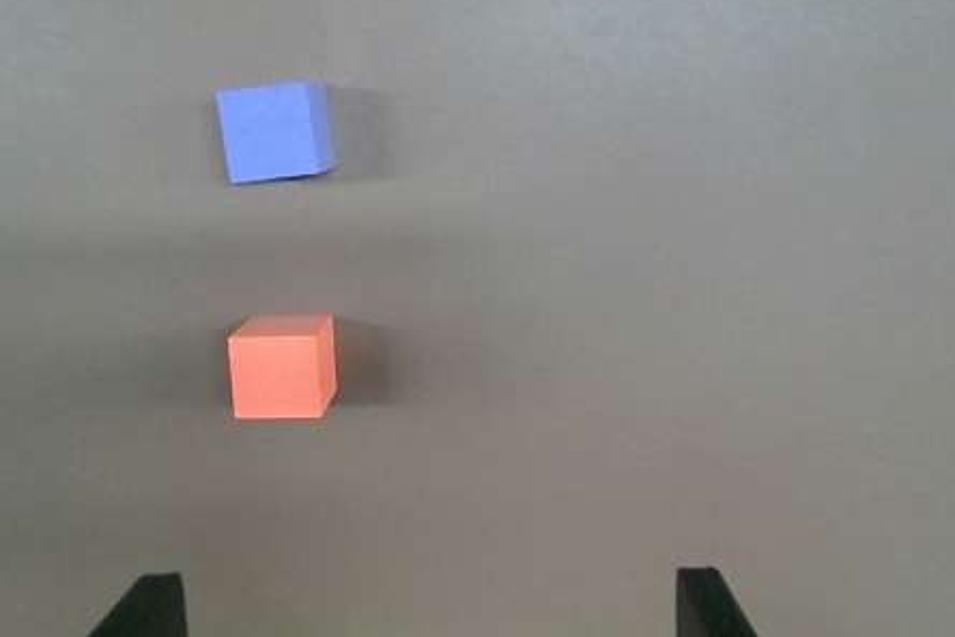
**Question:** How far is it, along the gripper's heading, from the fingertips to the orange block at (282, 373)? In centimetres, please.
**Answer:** Looks like 41.4 centimetres.

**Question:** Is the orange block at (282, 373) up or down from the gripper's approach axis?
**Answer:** You'd move down.

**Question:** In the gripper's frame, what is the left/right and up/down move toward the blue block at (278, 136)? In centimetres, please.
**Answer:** Move 12.2 centimetres left and 10.9 centimetres up.

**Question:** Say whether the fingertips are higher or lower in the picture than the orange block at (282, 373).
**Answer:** In the picture, the fingertips appear lower than the orange block at (282, 373).

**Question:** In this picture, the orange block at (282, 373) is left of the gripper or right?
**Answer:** Easy: left.

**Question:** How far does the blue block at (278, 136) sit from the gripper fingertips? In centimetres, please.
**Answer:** It's 43.0 centimetres.

